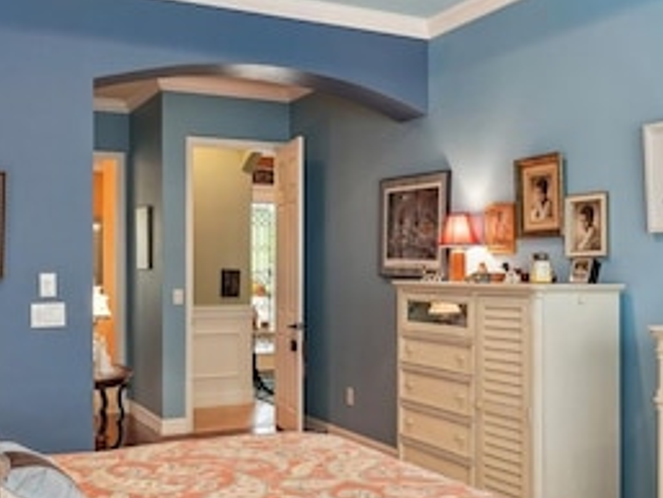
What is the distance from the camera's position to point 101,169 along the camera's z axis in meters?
7.49

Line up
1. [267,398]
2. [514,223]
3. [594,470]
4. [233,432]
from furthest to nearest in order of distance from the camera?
1. [267,398]
2. [233,432]
3. [514,223]
4. [594,470]

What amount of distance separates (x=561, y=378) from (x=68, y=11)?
117 inches

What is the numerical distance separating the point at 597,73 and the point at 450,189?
1.25 meters

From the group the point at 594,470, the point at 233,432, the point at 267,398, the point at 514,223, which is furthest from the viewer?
the point at 267,398

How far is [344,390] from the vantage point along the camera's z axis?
587 cm

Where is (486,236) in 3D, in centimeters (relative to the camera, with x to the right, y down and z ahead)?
(87, -7, 444)

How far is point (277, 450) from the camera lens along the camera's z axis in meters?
2.43

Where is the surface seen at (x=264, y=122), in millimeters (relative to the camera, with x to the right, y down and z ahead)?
(-587, -1081, 6608)

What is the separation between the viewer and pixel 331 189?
6166 millimetres

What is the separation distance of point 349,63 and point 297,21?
41 centimetres

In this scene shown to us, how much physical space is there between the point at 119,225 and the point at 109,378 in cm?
239

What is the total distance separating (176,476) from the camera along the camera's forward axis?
2.16 meters

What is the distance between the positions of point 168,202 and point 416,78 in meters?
2.35

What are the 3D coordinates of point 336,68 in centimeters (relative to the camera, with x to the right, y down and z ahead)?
(2, -106, 457)

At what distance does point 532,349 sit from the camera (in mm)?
3452

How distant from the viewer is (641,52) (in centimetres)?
356

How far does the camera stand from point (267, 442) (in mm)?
2511

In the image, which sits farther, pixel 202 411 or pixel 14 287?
pixel 202 411

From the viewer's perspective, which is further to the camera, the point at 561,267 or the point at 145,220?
the point at 145,220

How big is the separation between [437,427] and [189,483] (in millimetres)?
2189

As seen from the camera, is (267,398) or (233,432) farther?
(267,398)

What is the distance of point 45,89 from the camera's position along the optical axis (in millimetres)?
3806
